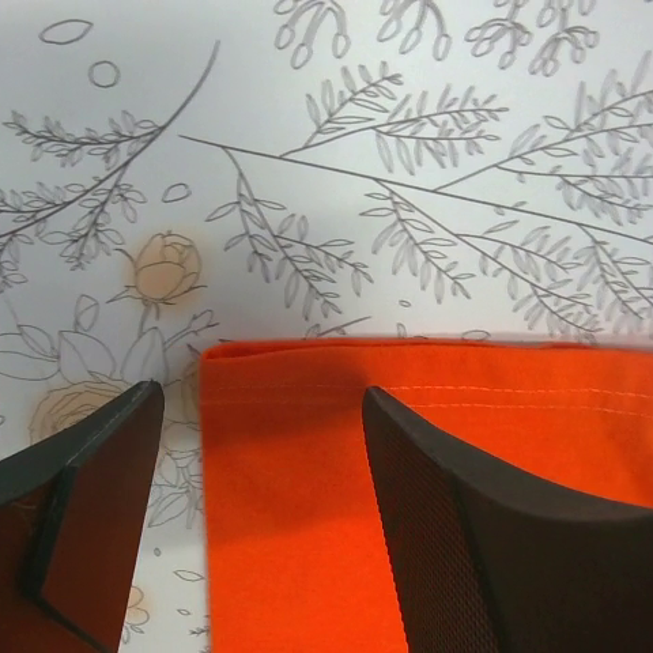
<question>side-to-side offset of the orange fabric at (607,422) from fingertips</question>
<answer>4.2 in to the right.</answer>
